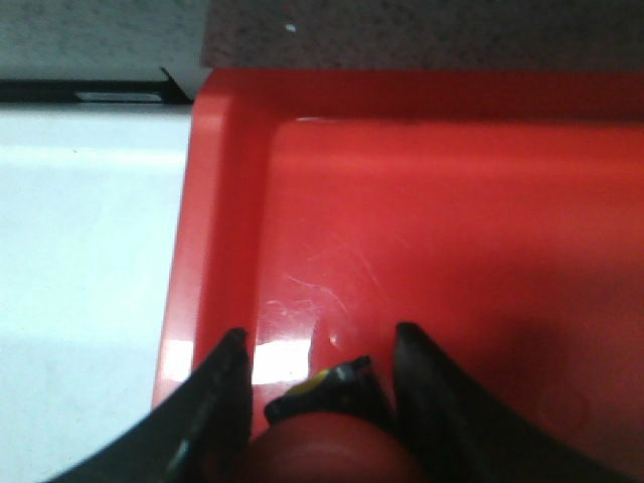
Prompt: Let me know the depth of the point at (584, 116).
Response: 19.1 cm

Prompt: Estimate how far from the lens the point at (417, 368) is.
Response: 9.3 cm

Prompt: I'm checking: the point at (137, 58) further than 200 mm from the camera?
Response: nope

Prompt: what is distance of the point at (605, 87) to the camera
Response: 16.9 cm

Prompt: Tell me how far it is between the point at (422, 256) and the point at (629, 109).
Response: 9.2 cm

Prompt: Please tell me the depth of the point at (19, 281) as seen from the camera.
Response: 21.2 cm

